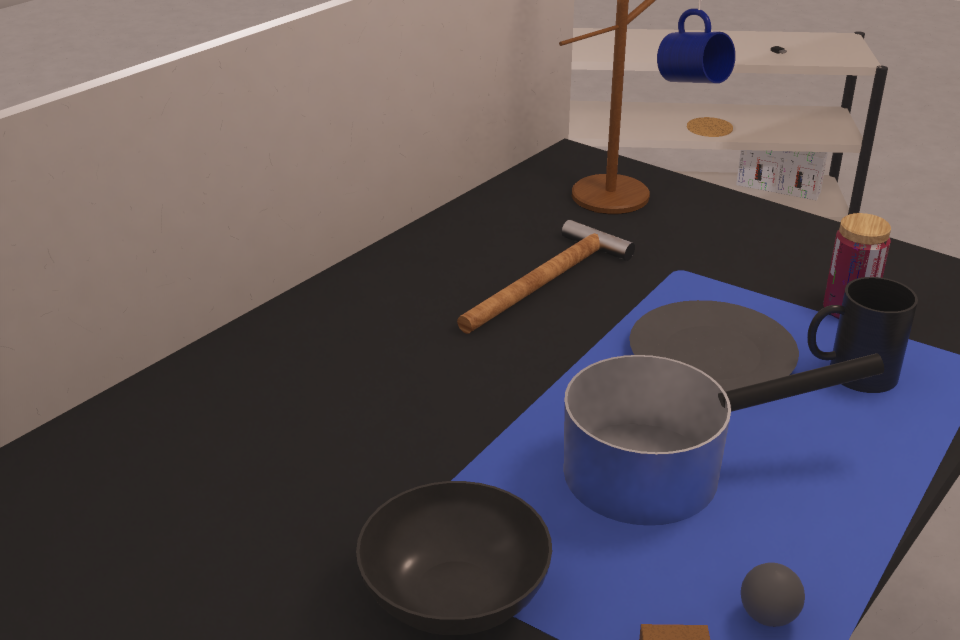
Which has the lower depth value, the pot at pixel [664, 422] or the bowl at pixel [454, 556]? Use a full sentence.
Depth-wise, of the pot at pixel [664, 422] and the bowl at pixel [454, 556], the nearer is the bowl.
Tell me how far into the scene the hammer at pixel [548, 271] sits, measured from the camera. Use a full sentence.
In camera coordinates, the hammer at pixel [548, 271] has a depth of 5.0 ft.
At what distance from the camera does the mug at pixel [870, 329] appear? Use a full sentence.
The estimated depth of the mug at pixel [870, 329] from the camera is 4.2 ft.
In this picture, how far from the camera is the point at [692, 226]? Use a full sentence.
The distance between the lens and the point at [692, 226] is 5.5 ft.
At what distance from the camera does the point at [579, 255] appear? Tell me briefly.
The depth of the point at [579, 255] is 5.2 ft.
